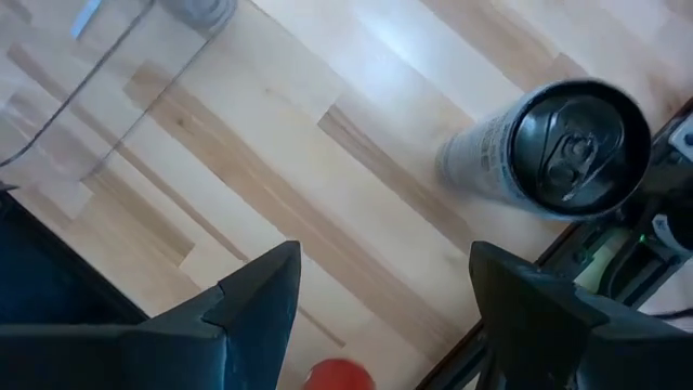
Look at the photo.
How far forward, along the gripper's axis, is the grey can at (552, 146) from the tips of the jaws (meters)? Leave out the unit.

0.040

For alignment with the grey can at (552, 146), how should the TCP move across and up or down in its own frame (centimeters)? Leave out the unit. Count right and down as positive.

[+6.8, -2.5]

